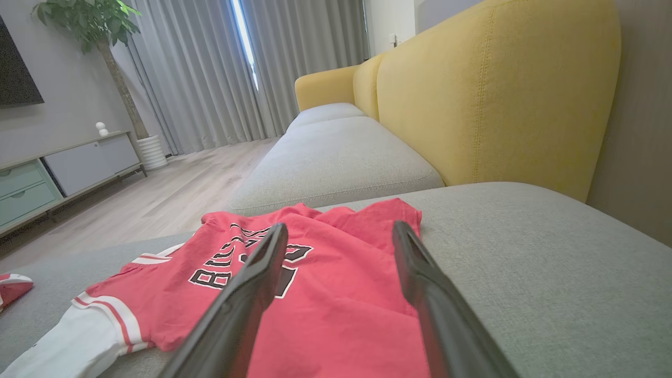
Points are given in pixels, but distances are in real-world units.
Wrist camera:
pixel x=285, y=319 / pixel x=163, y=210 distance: 182.5 centimeters
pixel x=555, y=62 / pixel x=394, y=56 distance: 74.5 centimeters
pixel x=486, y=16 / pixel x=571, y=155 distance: 33.2 centimeters
